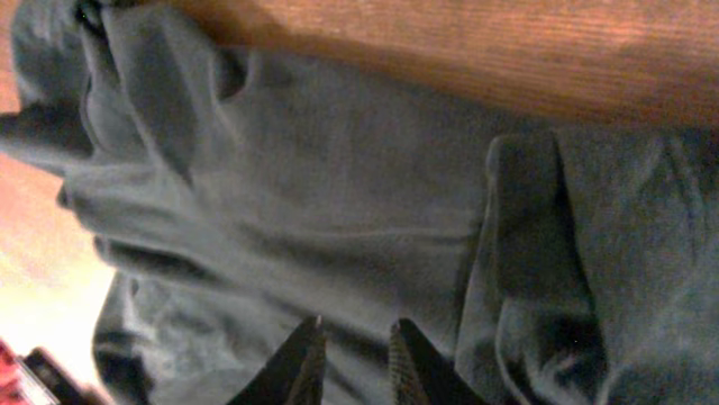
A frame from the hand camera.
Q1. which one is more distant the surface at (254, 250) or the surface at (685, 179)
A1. The surface at (254, 250).

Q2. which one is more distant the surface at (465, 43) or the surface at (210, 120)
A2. The surface at (210, 120).

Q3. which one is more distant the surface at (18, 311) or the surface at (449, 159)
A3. The surface at (18, 311).

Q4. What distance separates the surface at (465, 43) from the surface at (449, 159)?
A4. 3.9 cm.

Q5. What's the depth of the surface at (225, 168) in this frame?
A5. 16.7 cm.

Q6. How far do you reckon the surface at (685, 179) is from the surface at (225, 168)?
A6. 16.3 cm.

